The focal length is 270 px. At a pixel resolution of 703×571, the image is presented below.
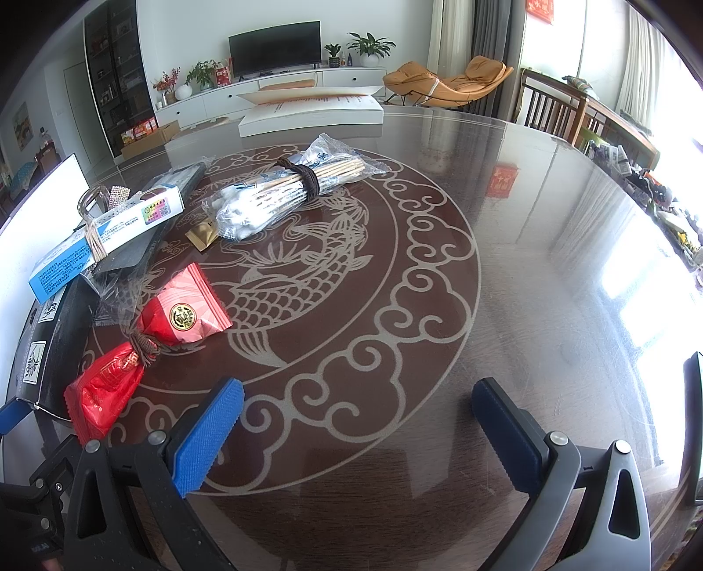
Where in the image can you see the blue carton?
(106, 233)

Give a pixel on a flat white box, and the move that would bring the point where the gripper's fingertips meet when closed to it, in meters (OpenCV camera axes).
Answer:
(312, 114), offset (-0.060, -0.294, 0.176)

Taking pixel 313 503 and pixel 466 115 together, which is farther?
pixel 466 115

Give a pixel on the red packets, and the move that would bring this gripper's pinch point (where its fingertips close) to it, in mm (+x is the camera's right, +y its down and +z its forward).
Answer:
(145,343), offset (-105, -16, -25)

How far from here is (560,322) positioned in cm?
13.5

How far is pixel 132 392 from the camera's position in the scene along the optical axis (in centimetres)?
10.0

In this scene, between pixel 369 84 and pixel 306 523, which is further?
pixel 369 84

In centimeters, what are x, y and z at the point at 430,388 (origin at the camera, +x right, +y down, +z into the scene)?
(3.4, 3.9, 11.6)

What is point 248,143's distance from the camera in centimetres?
29.3

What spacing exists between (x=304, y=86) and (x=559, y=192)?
2331 millimetres

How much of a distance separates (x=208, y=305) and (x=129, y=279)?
0.337 feet

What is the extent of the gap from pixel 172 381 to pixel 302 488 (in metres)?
0.086

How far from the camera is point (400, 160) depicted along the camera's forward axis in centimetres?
24.8

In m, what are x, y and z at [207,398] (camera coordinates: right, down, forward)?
(-0.055, 0.036, 0.087)

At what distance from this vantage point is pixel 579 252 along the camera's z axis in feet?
0.576

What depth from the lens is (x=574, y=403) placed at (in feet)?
0.342

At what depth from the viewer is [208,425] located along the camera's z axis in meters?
0.075

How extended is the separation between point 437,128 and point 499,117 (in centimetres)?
229.3

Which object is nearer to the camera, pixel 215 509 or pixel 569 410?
pixel 215 509

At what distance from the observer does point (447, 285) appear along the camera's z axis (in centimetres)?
15.1
